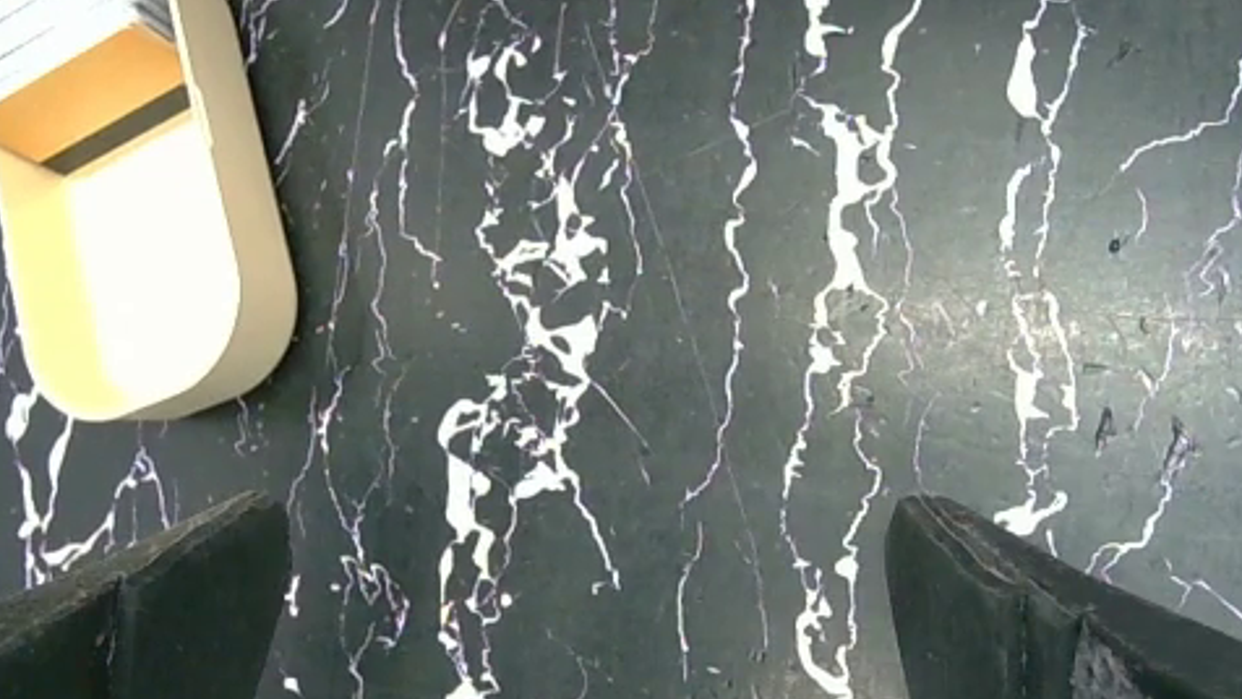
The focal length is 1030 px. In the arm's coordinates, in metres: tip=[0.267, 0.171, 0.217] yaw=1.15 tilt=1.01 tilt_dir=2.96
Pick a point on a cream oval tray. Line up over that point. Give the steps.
Cream oval tray: pixel (150, 262)
Where the gripper would land: (815, 493)
Offset right in the picture ≈ -0.270 m
Offset up in the picture ≈ 0.095 m
Picture right, in the arm's axes = (cos(yaw), sin(yaw)) = (cos(1.15), sin(1.15)) = (0.408, 0.913)
Picture up, in the arm's axes = (-sin(yaw), cos(yaw)) = (-0.913, 0.408)
Move = offset right × picture right + offset up × picture up = -0.270 × (0.408, 0.913) + 0.095 × (-0.913, 0.408) = (-0.197, -0.208) m
Target = tip + move = (0.267, 0.171) + (-0.197, -0.208) = (0.070, -0.037) m
Length of the move = √((-0.197)² + (-0.208)²) = 0.286 m
Lined up before the move (within 0.02 m)? 0.286 ≥ 0.02, so no
